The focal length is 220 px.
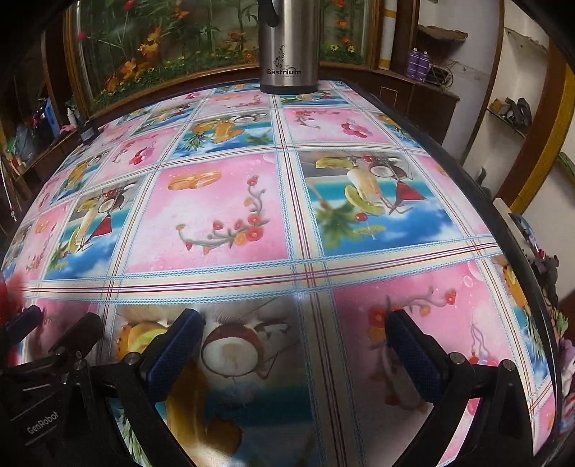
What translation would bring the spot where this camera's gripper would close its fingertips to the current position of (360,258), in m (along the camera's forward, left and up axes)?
(0.007, -0.041, 0.029)

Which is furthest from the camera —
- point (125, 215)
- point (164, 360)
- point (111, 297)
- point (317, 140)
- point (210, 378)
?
point (317, 140)

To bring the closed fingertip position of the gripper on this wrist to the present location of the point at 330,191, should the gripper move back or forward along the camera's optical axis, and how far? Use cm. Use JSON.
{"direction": "forward", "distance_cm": 4.6}

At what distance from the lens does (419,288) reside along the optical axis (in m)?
0.122

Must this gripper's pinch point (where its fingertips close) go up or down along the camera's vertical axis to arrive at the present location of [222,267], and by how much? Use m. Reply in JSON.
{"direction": "up", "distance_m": 0.024}

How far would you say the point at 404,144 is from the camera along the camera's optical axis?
0.239 m

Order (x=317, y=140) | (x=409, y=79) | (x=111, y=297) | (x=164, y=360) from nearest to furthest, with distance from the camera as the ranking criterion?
1. (x=164, y=360)
2. (x=111, y=297)
3. (x=317, y=140)
4. (x=409, y=79)

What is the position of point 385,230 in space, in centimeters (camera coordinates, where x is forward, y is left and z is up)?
(15.0, -6.6, 1.2)

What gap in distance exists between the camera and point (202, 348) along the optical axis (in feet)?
0.334

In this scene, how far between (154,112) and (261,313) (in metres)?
0.518

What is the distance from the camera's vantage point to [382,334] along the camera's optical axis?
0.107 m

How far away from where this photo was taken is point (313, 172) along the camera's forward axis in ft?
0.622

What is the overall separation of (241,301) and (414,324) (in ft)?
0.299

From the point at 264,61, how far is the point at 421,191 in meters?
0.384

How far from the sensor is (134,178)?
0.643 feet

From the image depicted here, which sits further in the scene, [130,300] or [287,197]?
[287,197]

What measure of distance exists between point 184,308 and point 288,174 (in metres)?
0.138

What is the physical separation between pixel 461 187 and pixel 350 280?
0.617 ft

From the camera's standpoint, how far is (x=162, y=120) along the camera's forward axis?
31.9 cm

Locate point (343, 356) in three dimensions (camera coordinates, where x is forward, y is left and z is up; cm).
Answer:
(10.1, -2.5, -5.5)

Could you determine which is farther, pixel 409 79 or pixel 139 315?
pixel 409 79

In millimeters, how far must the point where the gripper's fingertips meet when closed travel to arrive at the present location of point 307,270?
24

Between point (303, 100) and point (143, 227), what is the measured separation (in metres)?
0.340

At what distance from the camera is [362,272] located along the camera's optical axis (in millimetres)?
130

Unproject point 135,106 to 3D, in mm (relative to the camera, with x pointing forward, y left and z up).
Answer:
(825, 905, 811)

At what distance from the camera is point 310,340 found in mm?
106

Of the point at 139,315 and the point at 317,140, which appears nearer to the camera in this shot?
the point at 139,315
